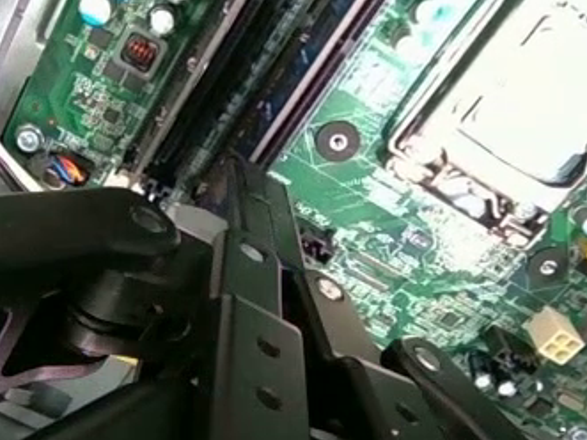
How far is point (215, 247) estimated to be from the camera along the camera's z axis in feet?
0.399

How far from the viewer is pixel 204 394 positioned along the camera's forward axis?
0.082 metres

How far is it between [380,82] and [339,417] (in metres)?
0.112

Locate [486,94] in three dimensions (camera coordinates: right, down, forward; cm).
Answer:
(4.9, -3.2, 18.9)

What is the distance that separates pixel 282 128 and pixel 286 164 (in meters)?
0.014

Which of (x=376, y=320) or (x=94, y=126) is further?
(x=376, y=320)

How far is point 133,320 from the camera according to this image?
10.8cm

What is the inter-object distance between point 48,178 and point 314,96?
0.078 meters

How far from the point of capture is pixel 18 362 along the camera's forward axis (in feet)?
0.339

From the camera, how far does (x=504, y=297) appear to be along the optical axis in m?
0.225

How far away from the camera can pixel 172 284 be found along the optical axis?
0.110 meters

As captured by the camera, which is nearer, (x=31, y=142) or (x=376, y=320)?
(x=31, y=142)

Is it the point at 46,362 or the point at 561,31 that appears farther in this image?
the point at 561,31

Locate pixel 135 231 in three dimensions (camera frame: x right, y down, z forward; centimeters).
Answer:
(-2.5, 0.2, 10.7)

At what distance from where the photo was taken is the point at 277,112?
0.591 feet

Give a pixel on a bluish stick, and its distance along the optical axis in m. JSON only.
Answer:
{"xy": [336, 16], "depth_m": 0.172}

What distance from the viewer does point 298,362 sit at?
95 mm

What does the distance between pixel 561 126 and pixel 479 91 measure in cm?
2.4
